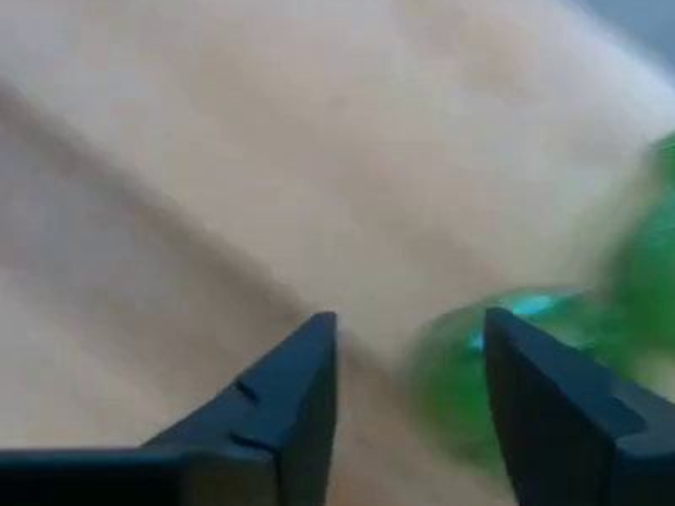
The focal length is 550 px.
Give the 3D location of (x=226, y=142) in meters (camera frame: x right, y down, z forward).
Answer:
(-0.044, -0.045, 0.222)

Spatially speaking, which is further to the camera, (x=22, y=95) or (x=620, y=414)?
(x=22, y=95)

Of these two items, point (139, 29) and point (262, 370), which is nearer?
point (262, 370)

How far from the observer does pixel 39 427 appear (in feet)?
0.762

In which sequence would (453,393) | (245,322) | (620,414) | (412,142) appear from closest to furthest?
(620,414) < (453,393) < (412,142) < (245,322)

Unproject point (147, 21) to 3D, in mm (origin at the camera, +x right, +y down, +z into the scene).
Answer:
(-79, -97, 230)

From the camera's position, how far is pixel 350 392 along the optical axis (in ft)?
0.818

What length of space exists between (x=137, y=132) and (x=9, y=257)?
0.086 meters

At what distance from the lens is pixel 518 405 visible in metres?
0.084

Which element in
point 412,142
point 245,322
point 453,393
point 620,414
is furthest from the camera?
point 245,322

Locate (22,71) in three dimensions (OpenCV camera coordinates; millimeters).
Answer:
(-124, -72, 219)

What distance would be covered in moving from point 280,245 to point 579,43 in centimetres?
17.1

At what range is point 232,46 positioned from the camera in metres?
0.232

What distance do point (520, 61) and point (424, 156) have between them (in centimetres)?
6.8

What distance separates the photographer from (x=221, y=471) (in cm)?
4.4

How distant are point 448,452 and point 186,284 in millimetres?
141

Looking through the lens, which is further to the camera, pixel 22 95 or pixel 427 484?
pixel 427 484

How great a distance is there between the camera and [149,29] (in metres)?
0.229

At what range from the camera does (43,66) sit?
220mm

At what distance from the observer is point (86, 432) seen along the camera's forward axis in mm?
234

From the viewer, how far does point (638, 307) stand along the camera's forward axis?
0.205 meters

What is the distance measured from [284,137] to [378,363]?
0.322 ft

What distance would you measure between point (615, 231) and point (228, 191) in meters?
0.164
